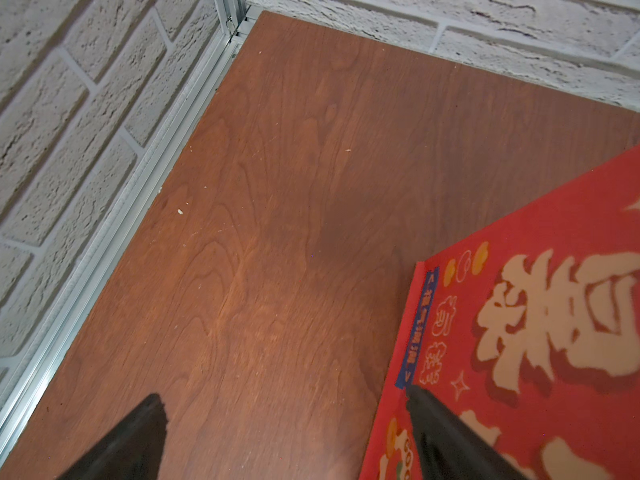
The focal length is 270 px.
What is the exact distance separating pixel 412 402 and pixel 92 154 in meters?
0.362

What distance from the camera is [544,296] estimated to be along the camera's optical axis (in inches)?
5.13

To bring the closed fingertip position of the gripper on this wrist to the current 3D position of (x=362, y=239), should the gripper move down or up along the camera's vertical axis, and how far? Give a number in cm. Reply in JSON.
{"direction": "up", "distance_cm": 5.2}

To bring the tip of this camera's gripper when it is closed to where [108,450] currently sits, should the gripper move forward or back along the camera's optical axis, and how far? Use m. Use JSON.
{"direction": "back", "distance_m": 0.032}

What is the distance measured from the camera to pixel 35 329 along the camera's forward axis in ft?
0.884

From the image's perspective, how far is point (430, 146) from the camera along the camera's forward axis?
328mm

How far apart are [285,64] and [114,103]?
0.689 ft

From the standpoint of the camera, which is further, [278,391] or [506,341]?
[278,391]

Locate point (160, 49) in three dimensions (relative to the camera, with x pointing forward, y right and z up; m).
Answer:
(0.316, -0.199, 0.221)

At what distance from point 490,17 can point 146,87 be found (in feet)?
1.360

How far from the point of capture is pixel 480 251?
7.41 inches

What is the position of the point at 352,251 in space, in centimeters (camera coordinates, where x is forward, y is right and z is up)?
(28.6, 3.1, -1.2)

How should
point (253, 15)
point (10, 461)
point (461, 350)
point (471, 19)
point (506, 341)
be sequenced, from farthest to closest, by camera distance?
point (253, 15) → point (471, 19) → point (10, 461) → point (461, 350) → point (506, 341)

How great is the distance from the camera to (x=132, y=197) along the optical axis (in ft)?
1.052

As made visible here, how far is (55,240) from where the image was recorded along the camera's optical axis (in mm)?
261

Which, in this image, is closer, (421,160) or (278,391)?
(278,391)

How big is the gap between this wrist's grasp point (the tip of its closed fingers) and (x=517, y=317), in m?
0.115

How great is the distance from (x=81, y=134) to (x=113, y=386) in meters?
0.240

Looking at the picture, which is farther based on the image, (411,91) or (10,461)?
(411,91)

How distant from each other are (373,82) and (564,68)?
0.222m

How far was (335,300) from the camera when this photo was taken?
0.270m

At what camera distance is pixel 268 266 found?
0.276 meters

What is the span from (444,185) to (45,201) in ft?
1.366

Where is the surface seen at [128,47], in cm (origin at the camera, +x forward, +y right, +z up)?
(27.5, -21.0, 19.7)

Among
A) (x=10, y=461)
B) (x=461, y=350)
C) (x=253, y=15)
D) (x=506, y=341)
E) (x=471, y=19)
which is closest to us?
(x=506, y=341)

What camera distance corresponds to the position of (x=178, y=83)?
36.3 centimetres

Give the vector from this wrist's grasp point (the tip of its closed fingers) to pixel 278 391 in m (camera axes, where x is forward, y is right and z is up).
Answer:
(0.150, -0.029, -0.079)
